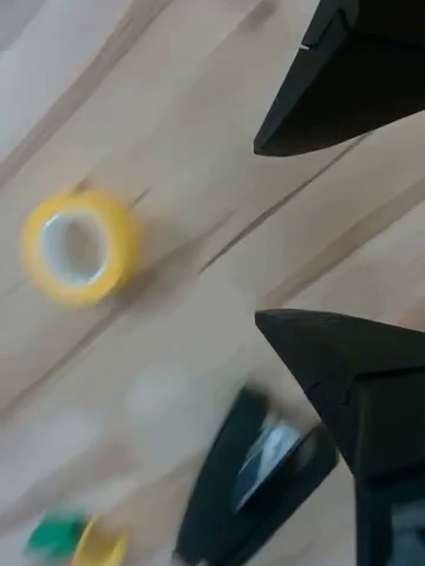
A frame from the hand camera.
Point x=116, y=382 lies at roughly 25.4 centimeters from the camera.
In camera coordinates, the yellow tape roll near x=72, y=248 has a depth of 23.7 centimeters.
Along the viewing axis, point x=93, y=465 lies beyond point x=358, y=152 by 7.4 centimeters.
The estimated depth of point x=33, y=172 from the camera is 23.4 centimeters.
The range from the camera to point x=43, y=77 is 22.0 centimeters.
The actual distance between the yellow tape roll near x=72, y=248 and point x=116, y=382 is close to 9.1 centimeters.
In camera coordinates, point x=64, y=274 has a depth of 21.9 centimeters.
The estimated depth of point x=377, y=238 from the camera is 20.4 centimeters.
